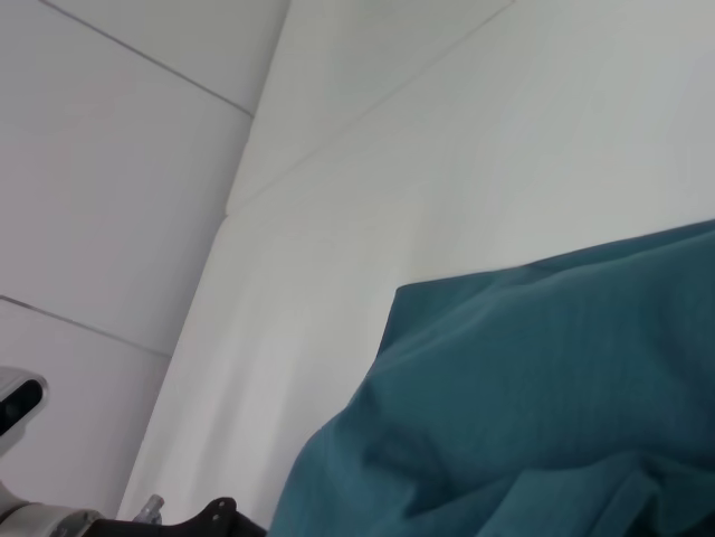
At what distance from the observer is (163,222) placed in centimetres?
97.7

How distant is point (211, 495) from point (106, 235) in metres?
0.470

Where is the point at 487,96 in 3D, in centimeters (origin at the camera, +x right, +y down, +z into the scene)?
(8.4, -11.9, 46.2)

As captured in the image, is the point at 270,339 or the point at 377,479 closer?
the point at 377,479

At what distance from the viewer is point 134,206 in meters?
0.958

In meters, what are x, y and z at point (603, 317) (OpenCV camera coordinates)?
(0.090, 0.017, 0.256)

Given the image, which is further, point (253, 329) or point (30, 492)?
point (30, 492)

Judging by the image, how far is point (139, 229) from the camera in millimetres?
958

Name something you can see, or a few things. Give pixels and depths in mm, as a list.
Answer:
- shirt [536,392]: 260 mm

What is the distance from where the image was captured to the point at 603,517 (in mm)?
222

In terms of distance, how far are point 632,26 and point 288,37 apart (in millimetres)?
764

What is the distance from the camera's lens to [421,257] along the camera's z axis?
0.454 metres

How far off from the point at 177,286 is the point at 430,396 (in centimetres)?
75.9

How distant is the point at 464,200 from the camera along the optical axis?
0.436 meters

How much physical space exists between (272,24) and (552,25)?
2.521 feet

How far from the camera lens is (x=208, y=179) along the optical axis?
101.7 cm

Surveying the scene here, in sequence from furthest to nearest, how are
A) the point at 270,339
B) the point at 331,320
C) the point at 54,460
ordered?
the point at 54,460 → the point at 270,339 → the point at 331,320

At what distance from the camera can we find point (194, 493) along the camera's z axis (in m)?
0.636
